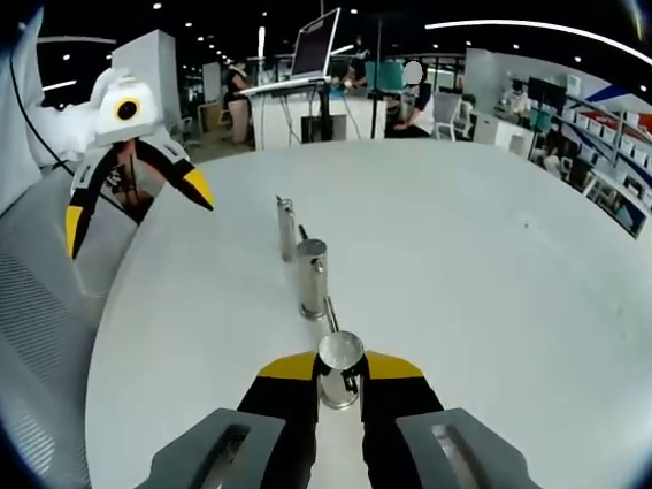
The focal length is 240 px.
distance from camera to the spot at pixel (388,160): 494 millimetres
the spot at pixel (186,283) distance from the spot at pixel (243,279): 61 millimetres
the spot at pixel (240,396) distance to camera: 133 millimetres
